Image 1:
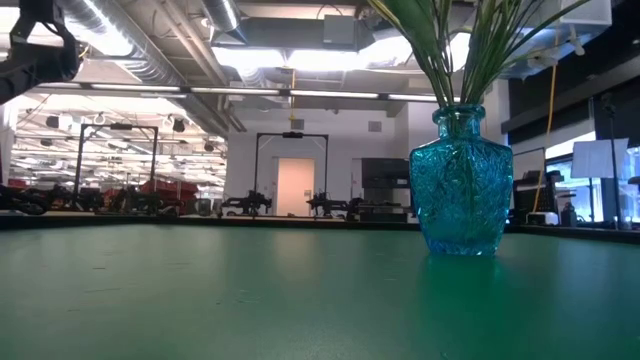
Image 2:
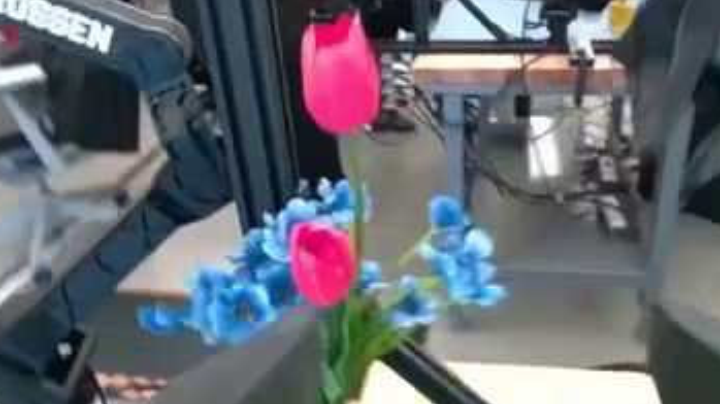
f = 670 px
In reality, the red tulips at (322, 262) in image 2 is 1.3 inches wide.
